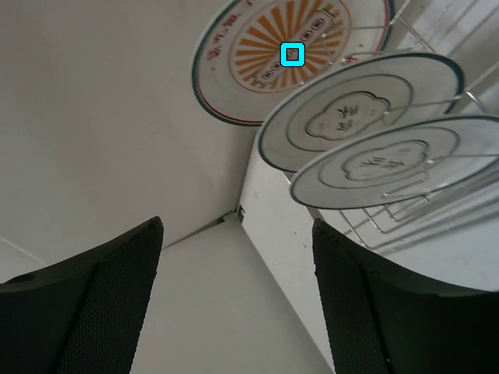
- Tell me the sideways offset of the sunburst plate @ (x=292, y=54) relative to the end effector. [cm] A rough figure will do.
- 5 cm right.
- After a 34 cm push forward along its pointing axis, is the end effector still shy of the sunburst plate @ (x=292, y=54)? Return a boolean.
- False
